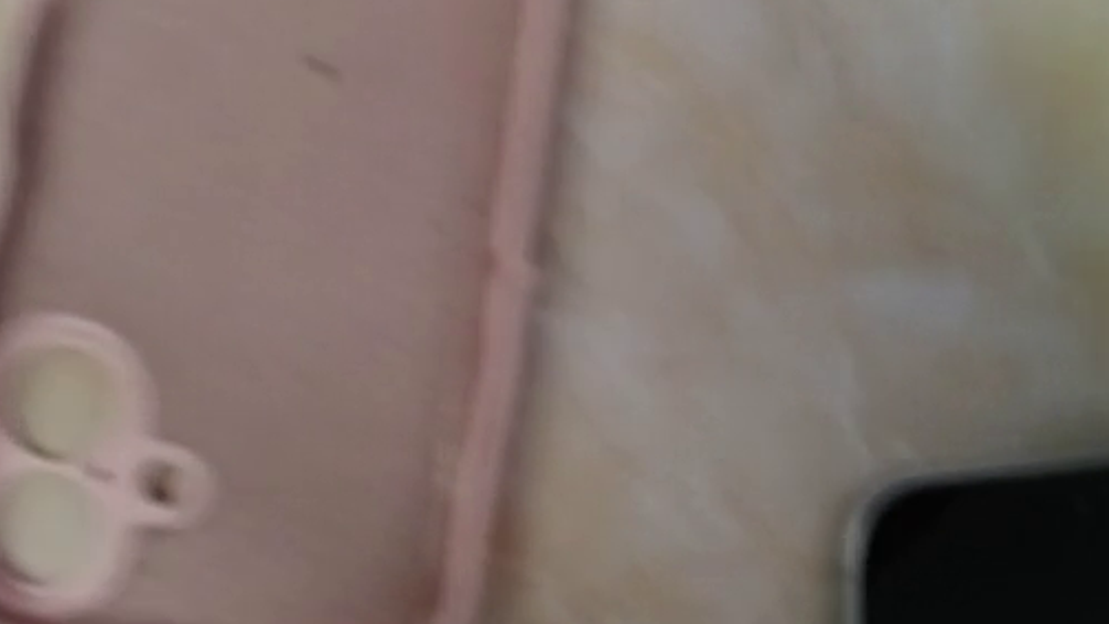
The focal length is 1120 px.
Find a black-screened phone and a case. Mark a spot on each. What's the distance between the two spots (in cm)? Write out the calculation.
Black-screened phone: at (1026, 611), depth ≈ 17.3 cm
Case: at (276, 181), depth ≈ 16.0 cm
Gap across the image ≈ 13.7 cm
Depth gap = 17.3 − 16.0 = 1.3 cm
Total distance = √(gap across the image² + depth gap²) = √(13.7² + 1.3²) = 13.8 cm
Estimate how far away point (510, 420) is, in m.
0.164
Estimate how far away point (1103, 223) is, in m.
0.196
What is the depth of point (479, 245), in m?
0.167
